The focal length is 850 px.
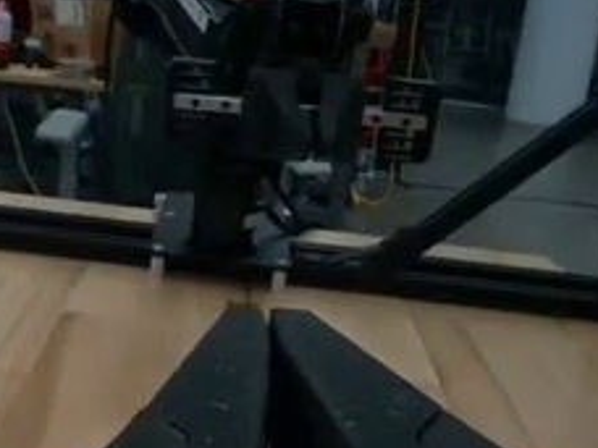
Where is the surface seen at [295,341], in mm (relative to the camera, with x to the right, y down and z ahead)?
(-1, 13, 94)

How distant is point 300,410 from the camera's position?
87mm

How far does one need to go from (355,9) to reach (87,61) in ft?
8.836

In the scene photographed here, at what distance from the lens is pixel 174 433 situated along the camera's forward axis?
0.229 ft

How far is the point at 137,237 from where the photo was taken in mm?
790

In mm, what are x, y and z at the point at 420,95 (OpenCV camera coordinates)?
(82, -89, 601)

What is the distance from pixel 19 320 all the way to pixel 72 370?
89 mm

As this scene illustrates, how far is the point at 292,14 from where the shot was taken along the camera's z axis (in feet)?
1.912

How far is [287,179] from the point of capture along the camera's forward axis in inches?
31.16

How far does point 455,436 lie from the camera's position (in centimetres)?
7.3

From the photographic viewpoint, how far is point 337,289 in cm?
78.7

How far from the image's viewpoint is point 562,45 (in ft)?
16.352

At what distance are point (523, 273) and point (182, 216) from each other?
32.8cm

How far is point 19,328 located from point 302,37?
0.291 m

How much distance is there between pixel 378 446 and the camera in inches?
2.75

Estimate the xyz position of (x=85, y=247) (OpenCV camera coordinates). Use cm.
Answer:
(-19.7, 2.2, 76.4)
